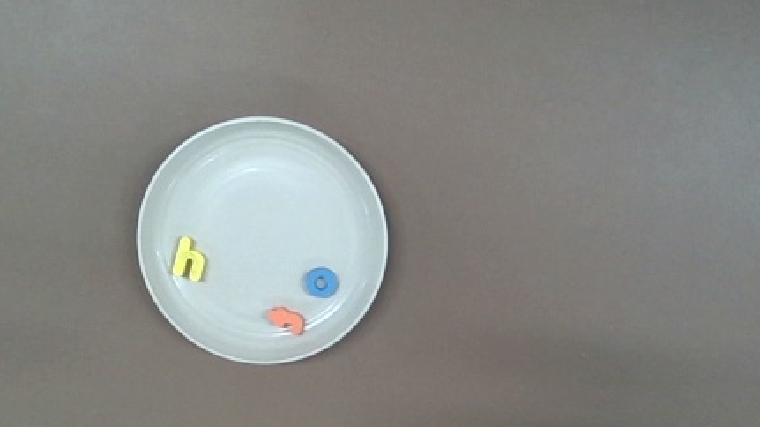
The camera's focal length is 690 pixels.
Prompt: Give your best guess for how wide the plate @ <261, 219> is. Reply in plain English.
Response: Looks like 0.20 m.

